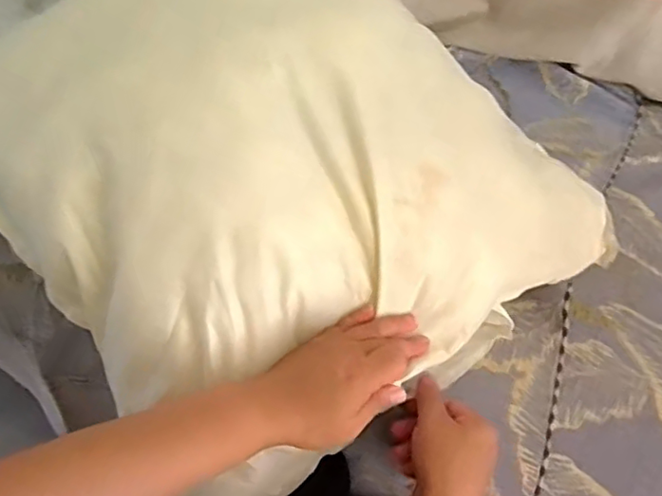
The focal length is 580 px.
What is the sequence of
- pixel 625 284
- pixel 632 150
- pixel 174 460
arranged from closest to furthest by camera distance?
pixel 174 460 < pixel 625 284 < pixel 632 150

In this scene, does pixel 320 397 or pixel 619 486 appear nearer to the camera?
pixel 320 397

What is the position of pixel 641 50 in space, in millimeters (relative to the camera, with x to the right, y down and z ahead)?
(386, -249, 783)

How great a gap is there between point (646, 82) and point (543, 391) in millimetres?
477

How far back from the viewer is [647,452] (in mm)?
546

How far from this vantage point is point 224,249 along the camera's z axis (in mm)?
431

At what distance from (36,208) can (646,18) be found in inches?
28.87

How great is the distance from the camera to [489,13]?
844 millimetres

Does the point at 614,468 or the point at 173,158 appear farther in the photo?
the point at 614,468

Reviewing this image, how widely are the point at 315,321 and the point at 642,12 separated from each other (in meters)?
0.584

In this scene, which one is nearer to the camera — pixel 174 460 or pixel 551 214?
pixel 174 460

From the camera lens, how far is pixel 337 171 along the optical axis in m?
0.461

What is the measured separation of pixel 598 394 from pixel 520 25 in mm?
509

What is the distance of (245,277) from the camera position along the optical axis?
1.435ft

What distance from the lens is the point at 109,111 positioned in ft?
1.412

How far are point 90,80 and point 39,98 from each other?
5.1 centimetres

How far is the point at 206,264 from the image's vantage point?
1.414 ft

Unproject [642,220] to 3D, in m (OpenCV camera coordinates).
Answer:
(0.355, -0.031, 0.715)

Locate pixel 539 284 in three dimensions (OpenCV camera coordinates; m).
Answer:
(0.197, 0.035, 0.584)

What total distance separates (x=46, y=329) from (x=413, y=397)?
0.377m

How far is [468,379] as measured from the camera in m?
0.552

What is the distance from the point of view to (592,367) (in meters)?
0.586

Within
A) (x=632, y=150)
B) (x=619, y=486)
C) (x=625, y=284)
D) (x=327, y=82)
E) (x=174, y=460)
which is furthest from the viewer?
(x=632, y=150)
